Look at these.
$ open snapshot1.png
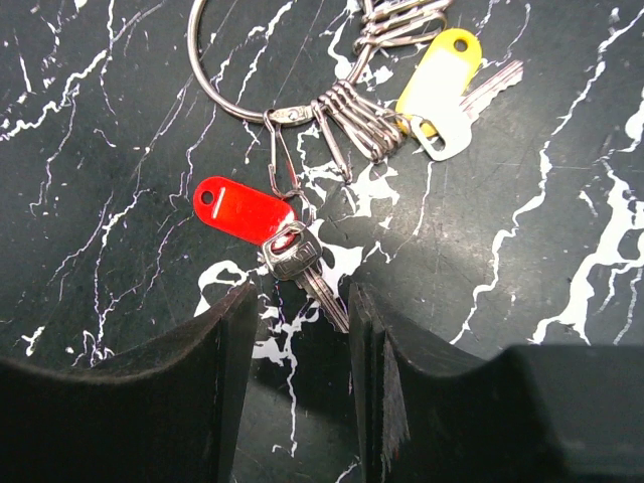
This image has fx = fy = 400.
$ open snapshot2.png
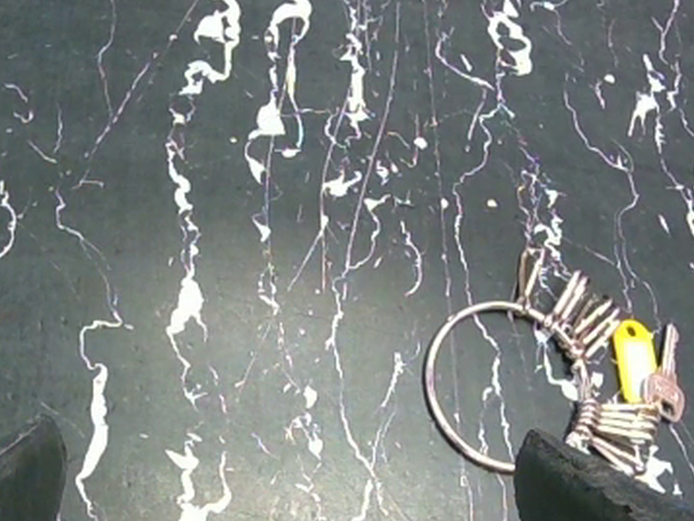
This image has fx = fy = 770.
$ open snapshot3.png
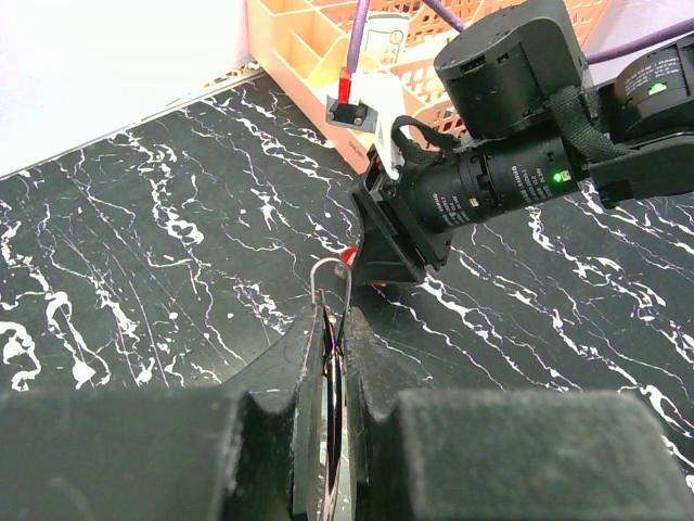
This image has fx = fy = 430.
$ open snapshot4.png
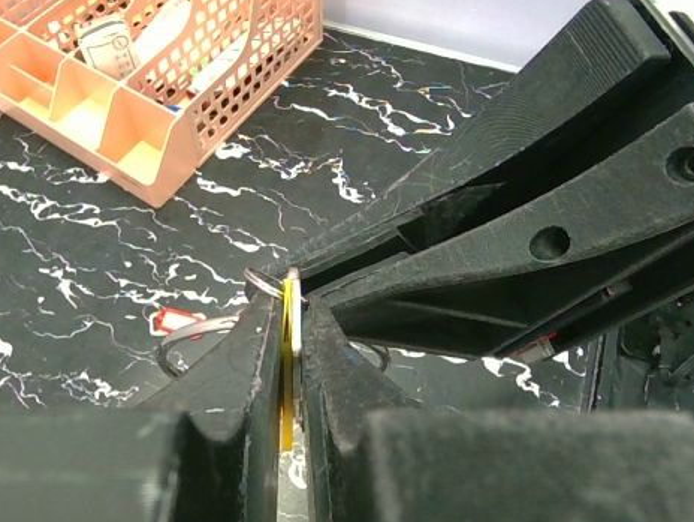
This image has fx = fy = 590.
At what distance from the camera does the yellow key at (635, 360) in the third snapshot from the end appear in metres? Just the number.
0.386
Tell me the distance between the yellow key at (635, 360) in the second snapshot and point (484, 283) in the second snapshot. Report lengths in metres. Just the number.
0.084
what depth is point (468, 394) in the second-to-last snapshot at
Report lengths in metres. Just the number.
0.034
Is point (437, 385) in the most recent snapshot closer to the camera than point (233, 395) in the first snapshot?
no
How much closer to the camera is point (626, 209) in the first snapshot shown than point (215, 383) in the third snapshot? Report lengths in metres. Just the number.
0.181
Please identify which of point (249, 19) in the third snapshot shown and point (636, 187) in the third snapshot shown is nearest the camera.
point (636, 187) in the third snapshot shown
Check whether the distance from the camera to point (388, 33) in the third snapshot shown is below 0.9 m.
yes
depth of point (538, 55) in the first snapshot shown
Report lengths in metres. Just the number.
0.163
